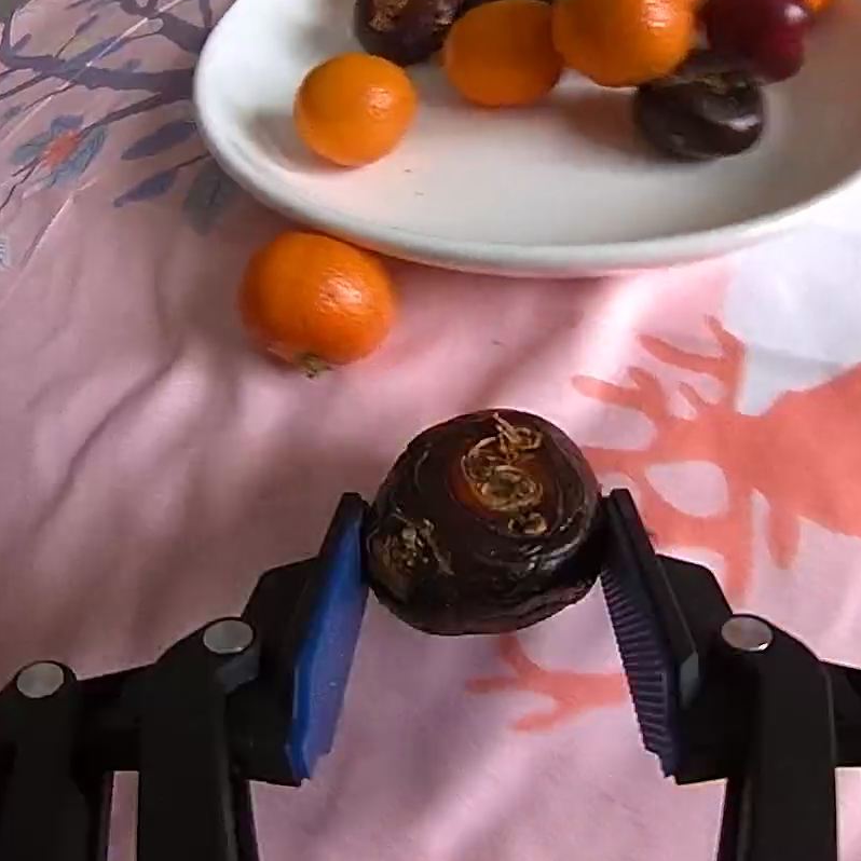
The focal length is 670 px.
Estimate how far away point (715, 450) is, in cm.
14.5
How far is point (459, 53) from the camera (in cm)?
19.8
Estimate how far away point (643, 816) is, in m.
0.101
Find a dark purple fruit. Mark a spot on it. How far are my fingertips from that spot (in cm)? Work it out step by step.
Where the fingertips would meet: pixel (496, 524), depth ≈ 12.9 cm
Dark purple fruit: pixel (484, 511), depth ≈ 10.5 cm
Forward = object depth − fingertip depth = 10.5 − 12.9 = -2.4 cm
Right of the fingertips ≈ -0.2 cm
Down from the fingertips ≈ -0.9 cm
Distance = √(forward² + right² + down²) = √((-2.4)² + (-0.2)² + (-0.9)²) = 2.6 cm
